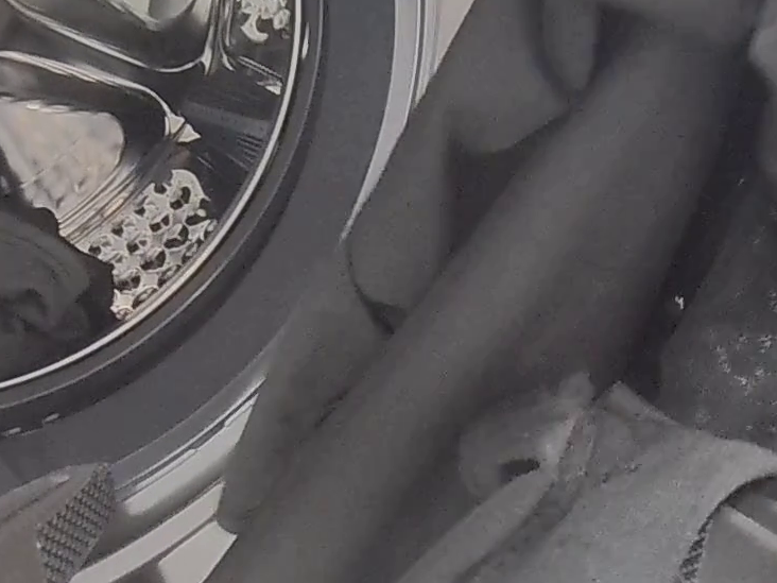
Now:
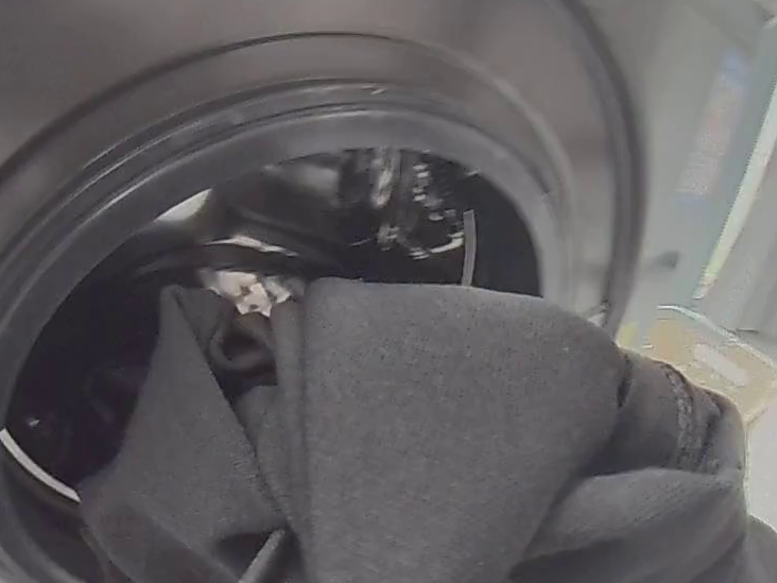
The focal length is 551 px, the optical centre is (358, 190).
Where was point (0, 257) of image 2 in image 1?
moved
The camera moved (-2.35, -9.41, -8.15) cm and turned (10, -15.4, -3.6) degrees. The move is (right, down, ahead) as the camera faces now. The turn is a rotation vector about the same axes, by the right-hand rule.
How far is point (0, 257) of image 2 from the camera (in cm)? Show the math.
Match in image 1: it moved, so can't triangulate
Depth ≈ 14.5 cm
